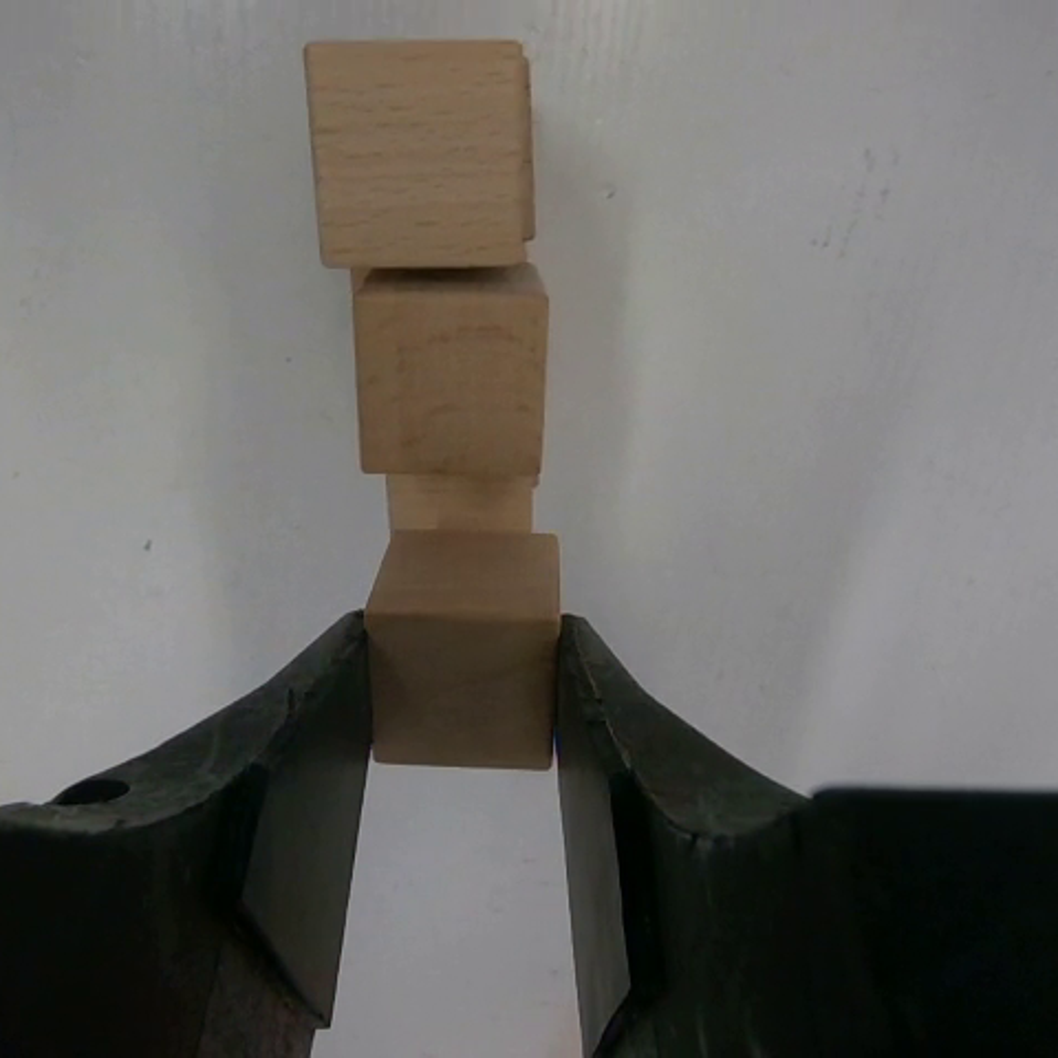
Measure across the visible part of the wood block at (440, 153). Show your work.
Real span ≈ 3.0 cm
Opposite edges: (314, 153), (530, 153)
Span in the image = 530 − 314 = 216 px
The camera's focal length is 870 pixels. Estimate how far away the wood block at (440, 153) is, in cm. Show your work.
Depth = focal length × real span / span in the image = 870 × 3.0 / 216 = 12.1 cm
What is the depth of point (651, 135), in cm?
21.6
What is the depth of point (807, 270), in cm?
23.1
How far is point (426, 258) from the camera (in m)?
0.13
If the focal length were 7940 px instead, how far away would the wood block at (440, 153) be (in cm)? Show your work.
Depth = focal length × real span / span in the image = 7940 × 3.0 / 216 = 110.3 cm
